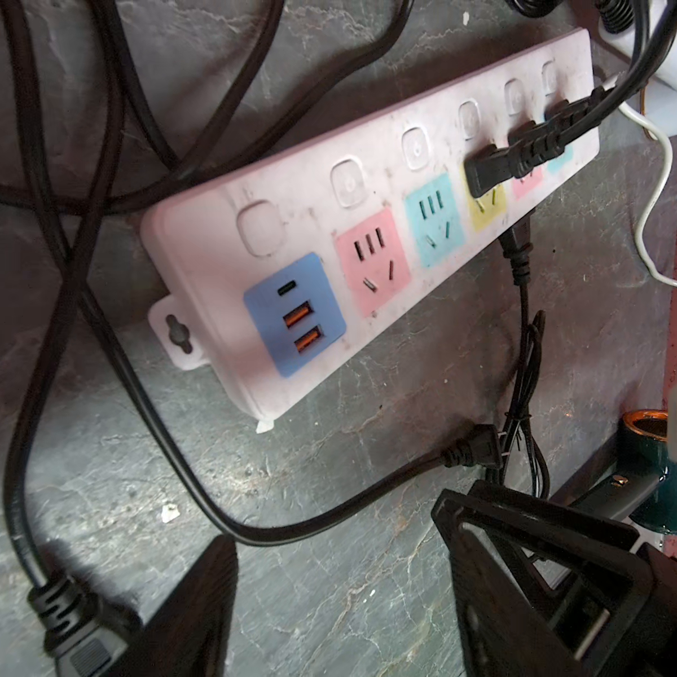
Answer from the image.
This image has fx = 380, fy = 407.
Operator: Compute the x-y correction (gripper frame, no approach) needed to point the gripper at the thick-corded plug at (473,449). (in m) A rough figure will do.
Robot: Aligning the claw with the thick-corded plug at (473,449) in gripper coordinates takes 0.08 m to the right and 0.09 m down.
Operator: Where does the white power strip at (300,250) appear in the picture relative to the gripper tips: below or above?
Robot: The white power strip at (300,250) appears above the gripper tips in the picture.
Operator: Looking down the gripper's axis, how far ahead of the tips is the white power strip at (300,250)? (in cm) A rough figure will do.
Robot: I'd say 7 cm.
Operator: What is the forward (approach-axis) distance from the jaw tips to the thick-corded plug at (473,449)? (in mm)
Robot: 128 mm from the fingertips.
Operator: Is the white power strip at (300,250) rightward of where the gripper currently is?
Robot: no
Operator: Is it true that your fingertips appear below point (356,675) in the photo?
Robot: No.
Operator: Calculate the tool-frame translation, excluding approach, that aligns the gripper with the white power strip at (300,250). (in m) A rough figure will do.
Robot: The gripper should go 0.02 m to the left and 0.05 m up.
